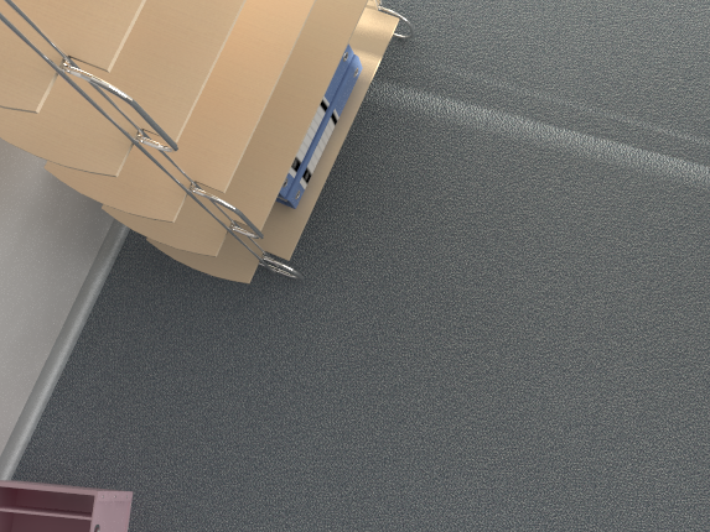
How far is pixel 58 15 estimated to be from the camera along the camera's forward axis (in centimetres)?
122

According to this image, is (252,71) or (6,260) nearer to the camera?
(252,71)

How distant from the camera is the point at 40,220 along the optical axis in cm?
205

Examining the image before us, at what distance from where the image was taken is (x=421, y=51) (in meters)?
2.36

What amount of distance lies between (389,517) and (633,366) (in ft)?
1.85

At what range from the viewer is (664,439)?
212 centimetres

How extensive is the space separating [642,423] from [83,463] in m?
1.13

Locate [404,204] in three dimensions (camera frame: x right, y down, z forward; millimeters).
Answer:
(104, -129, 2293)

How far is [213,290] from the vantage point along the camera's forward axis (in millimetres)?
2313

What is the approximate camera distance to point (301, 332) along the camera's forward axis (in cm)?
227

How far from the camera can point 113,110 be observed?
1463 mm

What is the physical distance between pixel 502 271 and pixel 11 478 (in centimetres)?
110

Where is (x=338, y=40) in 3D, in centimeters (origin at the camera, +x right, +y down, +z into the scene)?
(-3, -41, 198)

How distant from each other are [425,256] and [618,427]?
0.51 metres

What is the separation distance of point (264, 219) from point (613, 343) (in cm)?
75

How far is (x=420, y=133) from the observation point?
2.32 metres

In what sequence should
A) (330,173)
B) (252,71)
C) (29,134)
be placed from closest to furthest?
(29,134) → (252,71) → (330,173)

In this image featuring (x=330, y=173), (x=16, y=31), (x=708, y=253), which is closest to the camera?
(x=16, y=31)

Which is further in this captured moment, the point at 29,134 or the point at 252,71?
the point at 252,71

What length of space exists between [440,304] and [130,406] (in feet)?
2.21

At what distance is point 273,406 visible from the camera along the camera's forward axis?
88.4 inches

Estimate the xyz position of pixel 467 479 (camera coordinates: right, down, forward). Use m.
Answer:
(0.22, 0.42, 2.16)

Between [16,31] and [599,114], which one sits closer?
[16,31]
